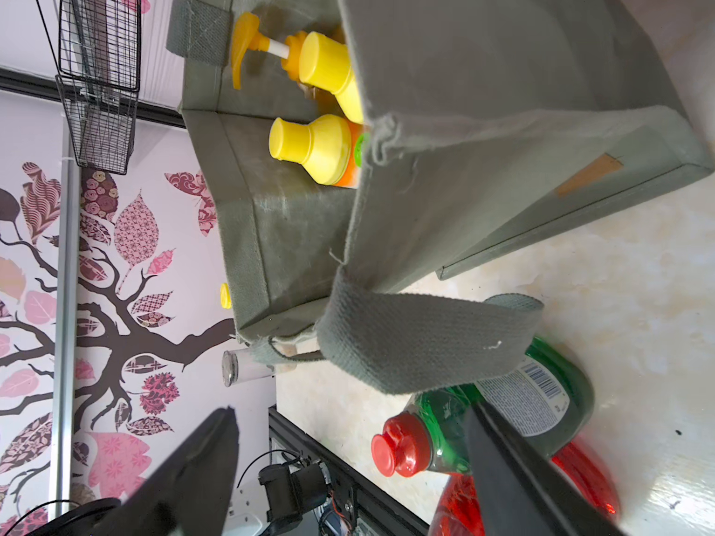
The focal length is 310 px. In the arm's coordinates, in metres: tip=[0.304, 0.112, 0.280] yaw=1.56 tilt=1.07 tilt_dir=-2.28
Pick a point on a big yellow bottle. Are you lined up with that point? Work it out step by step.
Big yellow bottle: at (324, 144)
Going straight down, the gripper lands at: (632, 344)
Offset right in the image ≈ -0.129 m
Offset up in the image ≈ 0.147 m
Image right, in the arm's axes = (cos(yaw), sin(yaw)) = (cos(1.56), sin(1.56)) = (0.011, 1.000)
Image up, in the arm's axes = (-sin(yaw), cos(yaw)) = (-1.000, 0.011)
Move = offset right × image right + offset up × image up = -0.129 × (0.011, 1.000) + 0.147 × (-1.000, 0.011) = (-0.148, -0.127) m
New position = tip + move = (0.304, 0.112) + (-0.148, -0.127) = (0.156, -0.015) m
Length of the move = √((-0.148)² + (-0.127)²) = 0.195 m
Lined up (within 0.02 m)? 0.195 ≥ 0.02, so no
